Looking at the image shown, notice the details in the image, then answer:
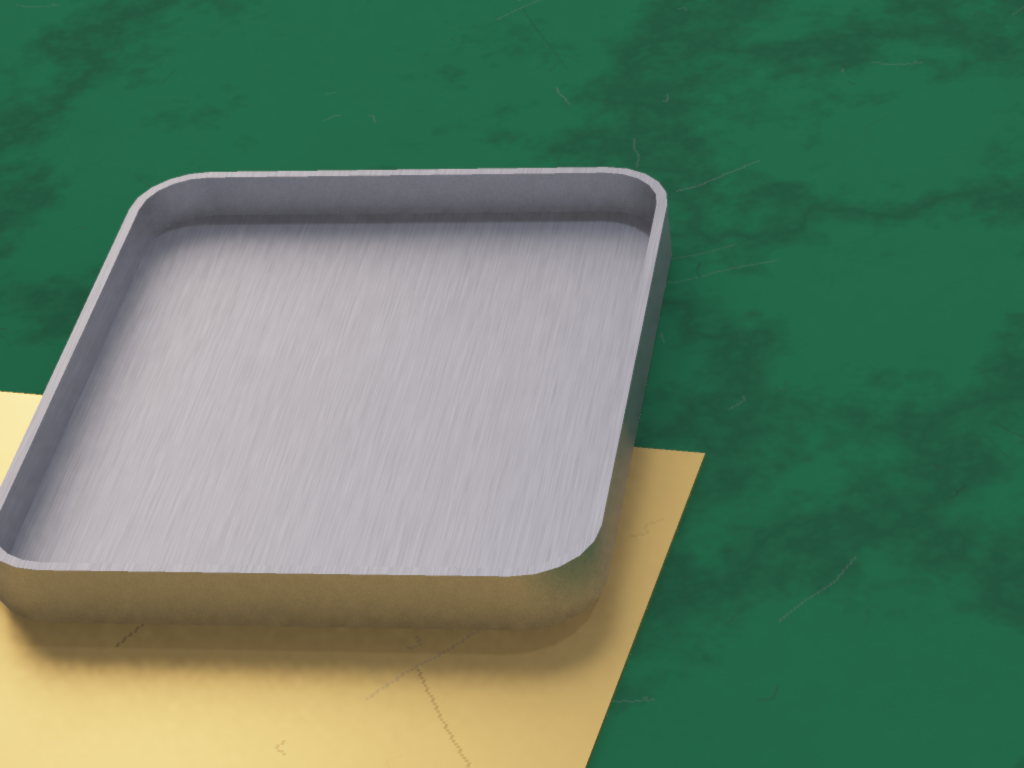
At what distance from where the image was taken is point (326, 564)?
0.604m

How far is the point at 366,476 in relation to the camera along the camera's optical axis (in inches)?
24.66

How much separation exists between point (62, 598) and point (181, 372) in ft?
0.269

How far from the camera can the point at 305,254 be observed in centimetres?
69.9

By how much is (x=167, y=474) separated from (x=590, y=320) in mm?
101

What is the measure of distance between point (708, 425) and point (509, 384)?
45mm

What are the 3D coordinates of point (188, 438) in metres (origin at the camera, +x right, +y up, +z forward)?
(-0.070, -0.012, 0.644)

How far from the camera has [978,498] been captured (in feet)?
1.984

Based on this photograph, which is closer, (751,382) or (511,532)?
(511,532)

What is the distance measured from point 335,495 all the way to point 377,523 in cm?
1.4

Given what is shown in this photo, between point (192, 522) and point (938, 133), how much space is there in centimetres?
21.5

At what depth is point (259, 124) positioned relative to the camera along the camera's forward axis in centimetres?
75.8

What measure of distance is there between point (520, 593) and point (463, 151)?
0.185m

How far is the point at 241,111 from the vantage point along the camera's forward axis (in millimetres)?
765

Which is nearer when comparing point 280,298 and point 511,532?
point 511,532

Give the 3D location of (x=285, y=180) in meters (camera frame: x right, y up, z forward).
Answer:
(-0.054, 0.048, 0.708)

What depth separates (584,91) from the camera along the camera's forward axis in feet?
2.473

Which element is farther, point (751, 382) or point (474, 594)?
point (751, 382)

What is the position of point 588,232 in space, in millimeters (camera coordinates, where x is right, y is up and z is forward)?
(18, 35, 693)

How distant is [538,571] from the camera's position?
578mm

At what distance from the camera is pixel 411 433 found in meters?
0.637
